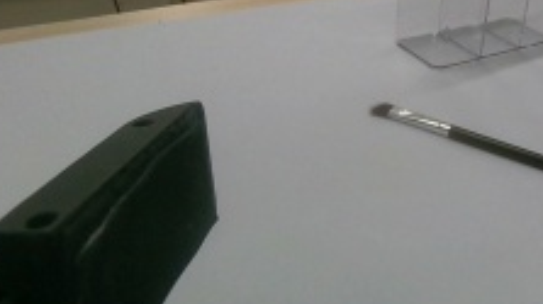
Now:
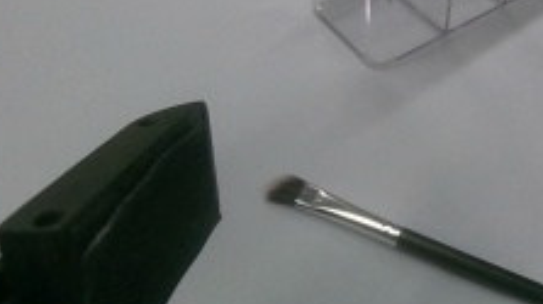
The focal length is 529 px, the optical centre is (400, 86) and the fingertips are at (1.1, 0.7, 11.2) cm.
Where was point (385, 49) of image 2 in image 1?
[443, 60]
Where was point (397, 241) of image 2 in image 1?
[449, 132]
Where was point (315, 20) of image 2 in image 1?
[396, 47]
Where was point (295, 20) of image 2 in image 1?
[381, 47]
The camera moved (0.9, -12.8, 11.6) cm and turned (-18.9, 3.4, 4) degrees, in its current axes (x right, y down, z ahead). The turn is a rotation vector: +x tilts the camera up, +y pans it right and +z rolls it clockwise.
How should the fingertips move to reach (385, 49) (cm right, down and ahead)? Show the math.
Match in image 1: (443, 60)
Lens distortion: small
With the camera's turn undone = (443, 60) rotated by (18.9, -3.4, -4) degrees = (405, -126)
Shift in y = -126 - 49 = -175 px
Pixels from centre = -126 - 86 = -212 px
Depth = (focal length * move down - pixels from centre * move ahead) / shift = (529 * (-12.8) - (-212) * 11.6) / (-175) = (-6771.2 - (-2459.2)) / (-175) = -4312 / (-175) = 24.6 cm
Right of the camera = (x - centre x) * depth / focal length = (385 - 400) * 24.6 / 529 = -0.7 cm
Down from the camera = (y - centre y) * depth / focal length = (49 - 86) * 24.6 / 529 = -1.7 cm
Offset = (right, down, depth) - fingertips = (-0.7, -1.7, 24.6) - (1.1, 0.7, 11.2) = (-1.8, -2.4, 13.4) cm
Would the fingertips close on that exact spot? no
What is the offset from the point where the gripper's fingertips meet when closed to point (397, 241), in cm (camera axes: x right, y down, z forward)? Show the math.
Match in image 1: (449, 132)
Lens distortion: small
With the camera's turn undone = (449, 132) rotated by (18.9, -3.4, -4) degrees = (415, -48)
Shift in y = -48 - 241 = -289 px
Pixels from centre = -48 - 86 = -134 px
Depth = (focal length * move down - pixels from centre * move ahead) / shift = (529 * (-12.8) - (-134) * 11.6) / (-289) = (-6771.2 - (-1554.4)) / (-289) = -5216.8 / (-289) = 18.1 cm
Right of the camera = (x - centre x) * depth / focal length = (397 - 400) * 18.1 / 529 = -0.1 cm
Down from the camera = (y - centre y) * depth / focal length = (241 - 86) * 18.1 / 529 = 5.3 cm
Offset = (right, down, depth) - fingertips = (-0.1, 5.3, 18.1) - (1.1, 0.7, 11.2) = (-1.2, 4.6, 6.9) cm
Would the fingertips close on that exact spot? no
